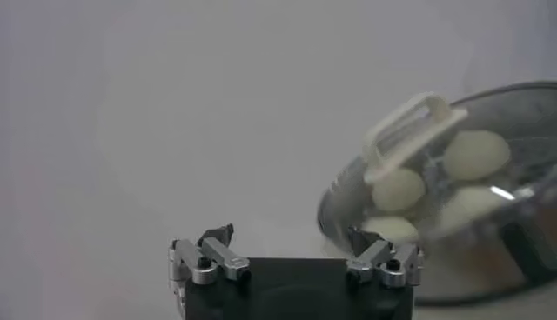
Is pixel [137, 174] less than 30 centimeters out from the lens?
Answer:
No.
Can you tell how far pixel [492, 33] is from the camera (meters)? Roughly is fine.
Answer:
0.64
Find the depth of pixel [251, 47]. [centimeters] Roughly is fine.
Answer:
62
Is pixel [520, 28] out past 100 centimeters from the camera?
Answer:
No.
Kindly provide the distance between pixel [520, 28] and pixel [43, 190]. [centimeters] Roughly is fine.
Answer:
113
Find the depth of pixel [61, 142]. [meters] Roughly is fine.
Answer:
0.61
